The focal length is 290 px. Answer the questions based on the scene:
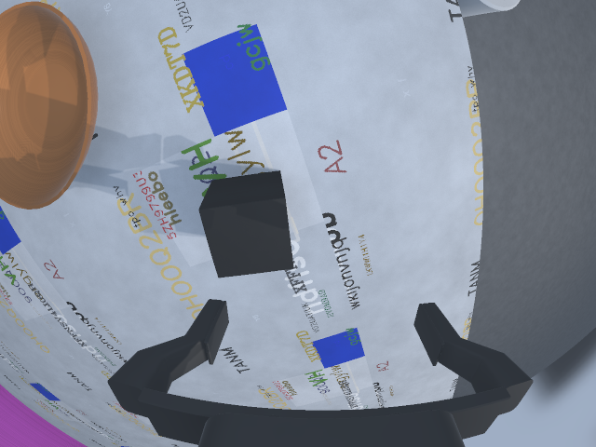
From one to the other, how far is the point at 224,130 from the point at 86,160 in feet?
0.43

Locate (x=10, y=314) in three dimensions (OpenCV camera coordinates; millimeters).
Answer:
(-452, 143, 273)

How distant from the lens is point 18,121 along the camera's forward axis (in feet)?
0.53

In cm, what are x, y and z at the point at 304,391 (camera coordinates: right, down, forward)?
(1.1, 26.4, 39.9)

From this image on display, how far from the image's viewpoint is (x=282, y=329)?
31.9 cm

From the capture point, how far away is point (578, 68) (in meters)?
0.88

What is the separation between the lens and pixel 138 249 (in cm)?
24.8

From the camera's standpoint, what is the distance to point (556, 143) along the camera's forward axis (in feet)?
3.60

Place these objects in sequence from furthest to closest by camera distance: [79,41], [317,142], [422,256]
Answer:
[422,256], [317,142], [79,41]

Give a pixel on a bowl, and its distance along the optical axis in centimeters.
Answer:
(43, 104), 16.5 centimeters

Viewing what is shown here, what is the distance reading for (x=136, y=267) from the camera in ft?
0.84

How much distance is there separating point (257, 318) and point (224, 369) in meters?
0.12

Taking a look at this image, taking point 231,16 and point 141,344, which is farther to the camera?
point 141,344

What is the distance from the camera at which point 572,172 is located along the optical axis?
1200mm

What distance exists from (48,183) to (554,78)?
1.84 metres

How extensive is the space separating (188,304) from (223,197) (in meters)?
0.16

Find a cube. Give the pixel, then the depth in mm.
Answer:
(247,224), 186 mm

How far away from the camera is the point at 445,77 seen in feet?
0.67

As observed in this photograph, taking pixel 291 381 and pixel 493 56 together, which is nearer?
pixel 291 381
